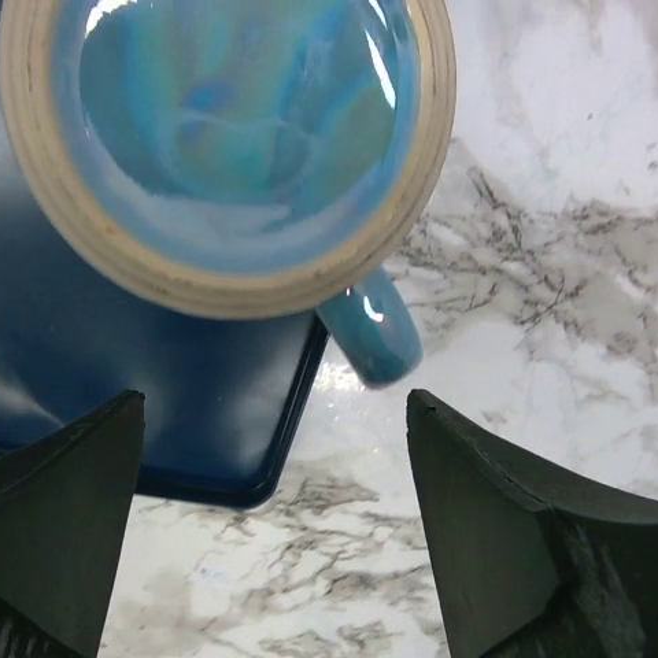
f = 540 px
Operator: Dragging a cursor across the photo from the left edge to the right edge, which would it pass first, the mug or the teal handle?
1. the teal handle
2. the mug
Robot: 2
Operator: If this shot were displayed unmirrored, unlike a selfie preview, is the mug on the right or left of the teal handle?
1. right
2. left
Robot: 2
Operator: With y measured downward from the top of the image, whose center has the lower y number, the teal handle or the mug?
1. the mug
2. the teal handle
Robot: 1
